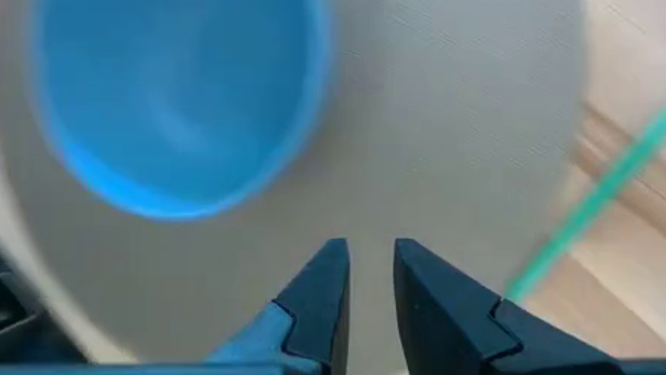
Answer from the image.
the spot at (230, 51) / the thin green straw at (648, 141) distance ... 20.5 cm.
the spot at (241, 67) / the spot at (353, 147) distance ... 7.4 cm.
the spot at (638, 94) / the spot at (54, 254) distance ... 36.6 cm.
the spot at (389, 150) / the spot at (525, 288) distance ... 9.4 cm.
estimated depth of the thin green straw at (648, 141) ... 20.8 cm.
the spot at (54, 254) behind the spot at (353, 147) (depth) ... 8.7 cm.
